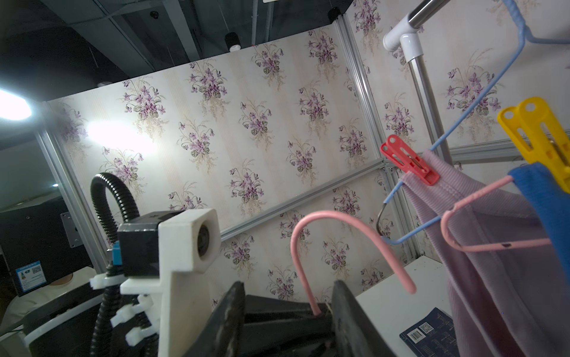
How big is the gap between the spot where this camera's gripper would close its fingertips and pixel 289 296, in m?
0.763

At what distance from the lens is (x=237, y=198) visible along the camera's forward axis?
719 mm

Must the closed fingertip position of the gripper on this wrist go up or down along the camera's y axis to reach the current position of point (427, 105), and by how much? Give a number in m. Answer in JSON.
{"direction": "up", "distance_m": 0.152}

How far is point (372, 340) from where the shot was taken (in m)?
0.062

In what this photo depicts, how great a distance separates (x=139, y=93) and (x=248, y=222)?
52.5cm

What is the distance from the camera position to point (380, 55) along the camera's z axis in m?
0.699

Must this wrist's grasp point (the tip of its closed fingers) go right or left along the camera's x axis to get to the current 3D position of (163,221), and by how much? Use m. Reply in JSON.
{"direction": "left", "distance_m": 0.071}

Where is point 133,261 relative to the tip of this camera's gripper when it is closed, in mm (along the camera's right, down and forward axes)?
(-90, -5, 20)

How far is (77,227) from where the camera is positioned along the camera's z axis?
586mm

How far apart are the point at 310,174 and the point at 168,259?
0.690m

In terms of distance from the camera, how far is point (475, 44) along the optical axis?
0.467 metres

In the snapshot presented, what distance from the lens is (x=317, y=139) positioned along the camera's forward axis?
30.84 inches

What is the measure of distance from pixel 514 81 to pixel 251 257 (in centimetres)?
83.4

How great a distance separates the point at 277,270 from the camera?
75.1 centimetres

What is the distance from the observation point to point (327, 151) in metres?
0.792

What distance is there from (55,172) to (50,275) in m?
0.310

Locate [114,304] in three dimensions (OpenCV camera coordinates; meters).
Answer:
(-0.116, 0.079, 0.133)

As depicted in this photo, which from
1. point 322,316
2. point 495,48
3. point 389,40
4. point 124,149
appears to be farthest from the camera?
point 124,149

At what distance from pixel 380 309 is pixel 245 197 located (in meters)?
0.561

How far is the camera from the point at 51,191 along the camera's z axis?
0.596 meters

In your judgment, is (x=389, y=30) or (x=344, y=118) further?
(x=344, y=118)

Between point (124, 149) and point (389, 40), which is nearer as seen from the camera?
point (389, 40)

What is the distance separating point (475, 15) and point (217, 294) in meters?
1.022

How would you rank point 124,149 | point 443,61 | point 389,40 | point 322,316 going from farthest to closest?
1. point 124,149
2. point 443,61
3. point 389,40
4. point 322,316

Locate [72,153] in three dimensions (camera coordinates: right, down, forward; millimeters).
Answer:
(-648, -66, 601)

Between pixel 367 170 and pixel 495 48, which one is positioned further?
pixel 367 170

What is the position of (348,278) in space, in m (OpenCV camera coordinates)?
(0.249, 0.382, 0.811)
